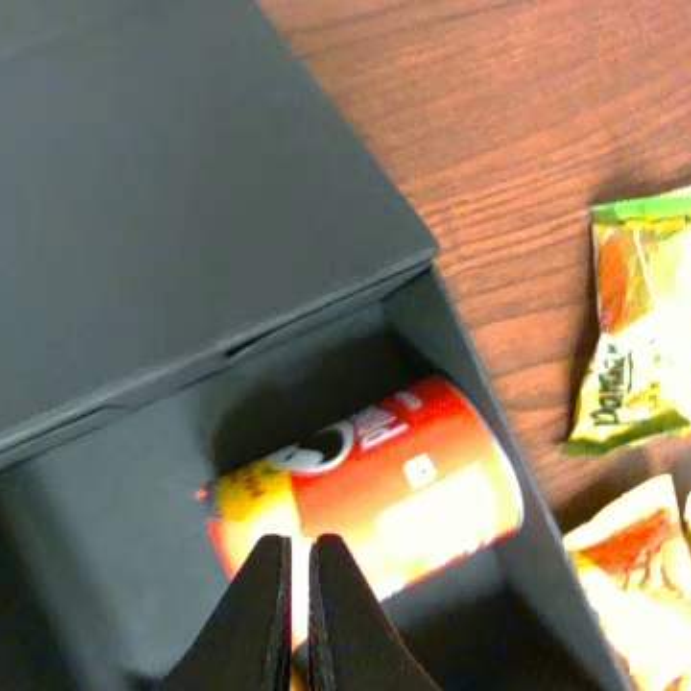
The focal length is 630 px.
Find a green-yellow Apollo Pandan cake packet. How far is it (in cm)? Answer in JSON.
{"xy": [686, 371], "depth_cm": 26.8}
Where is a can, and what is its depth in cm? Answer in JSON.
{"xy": [396, 480], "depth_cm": 20.8}
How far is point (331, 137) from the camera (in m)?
0.230
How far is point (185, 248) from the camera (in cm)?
21.2
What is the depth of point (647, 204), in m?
0.283
